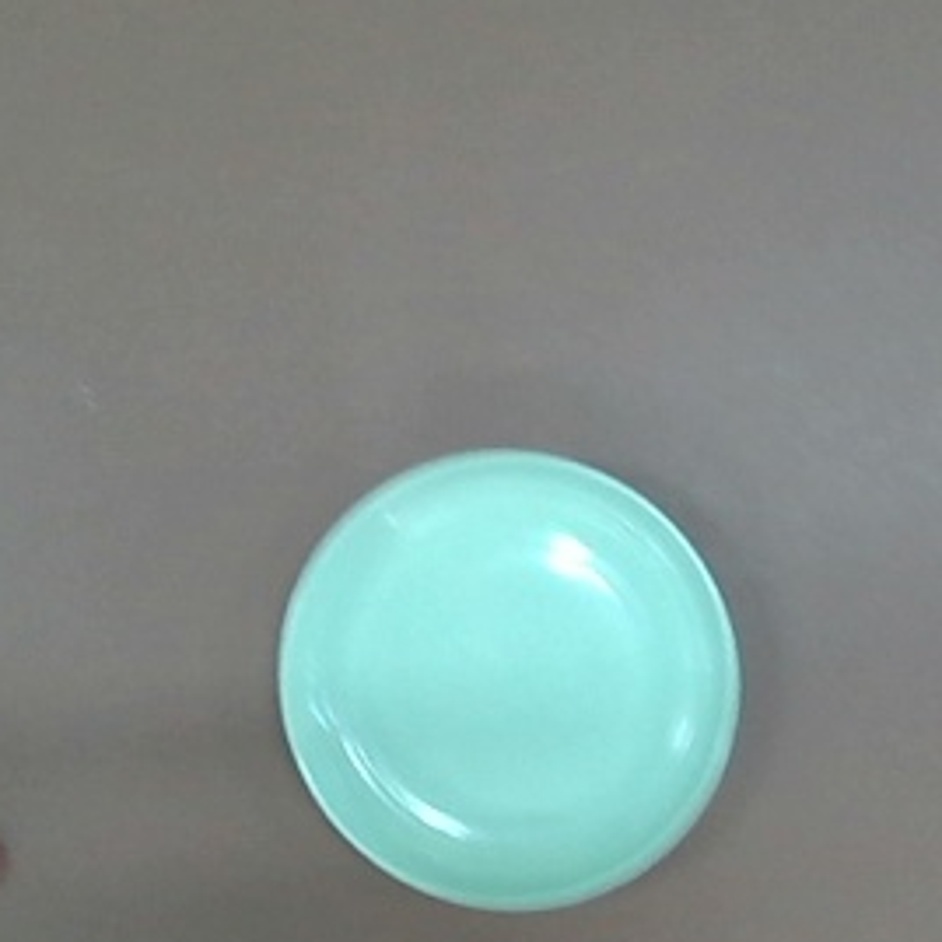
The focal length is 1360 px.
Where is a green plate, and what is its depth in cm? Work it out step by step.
Location: (509, 688)
Opposite edges: (344, 516), (674, 845)
Span in pixels = √((674 − 344)² + (845 − 516)²) = 466 px
True span ≈ 20.2 cm
Distance = focal length × true span ÷ span in pixels = 1360 × 20.2 ÷ 466 = 59.0 cm
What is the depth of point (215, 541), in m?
0.609
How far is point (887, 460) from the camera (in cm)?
60.1
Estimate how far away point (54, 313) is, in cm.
60.1
